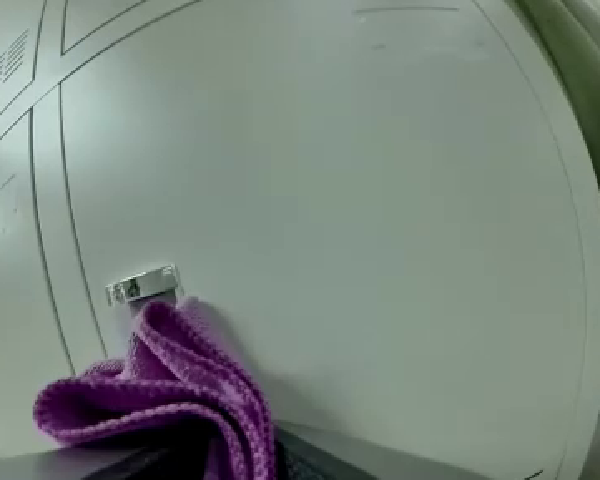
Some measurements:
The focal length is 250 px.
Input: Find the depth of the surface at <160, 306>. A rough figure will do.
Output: 3 inches
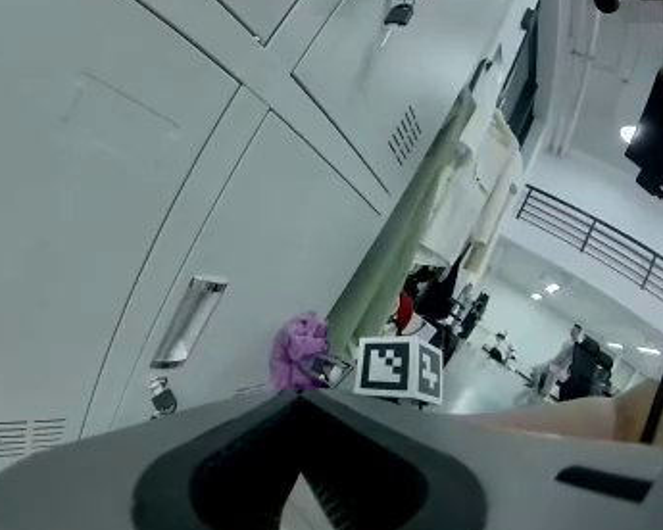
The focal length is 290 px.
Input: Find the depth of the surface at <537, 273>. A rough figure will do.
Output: 217 inches
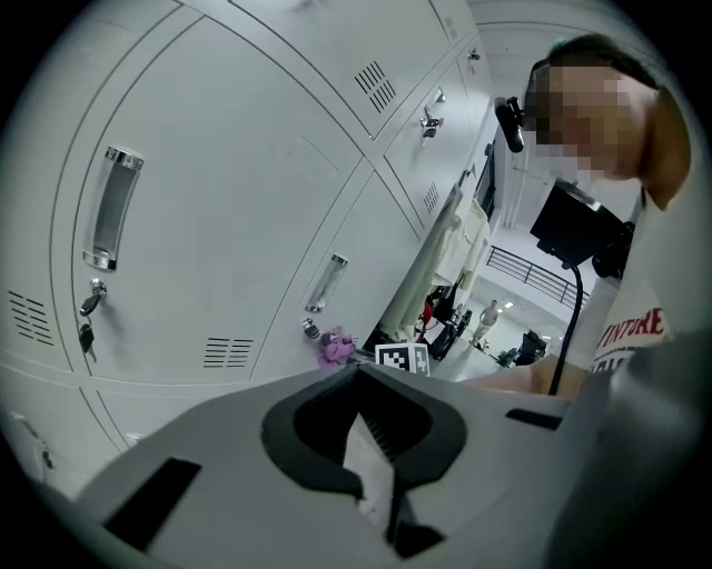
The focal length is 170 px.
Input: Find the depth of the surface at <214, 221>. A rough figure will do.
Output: 5 inches
